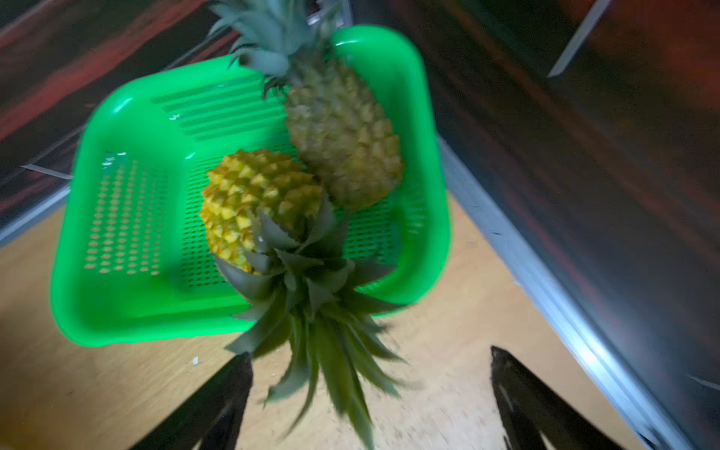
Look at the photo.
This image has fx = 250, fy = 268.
[request] What translation, sideways and vertical only, points the jaws at the pineapple seen at (346, 141), in centimetres?
[reply] 2.3 left / 4.9 up
[request] Does the green basket seen at (138, 286) lie closer than 19 cm to the tips of the claw? True or false?
[reply] false
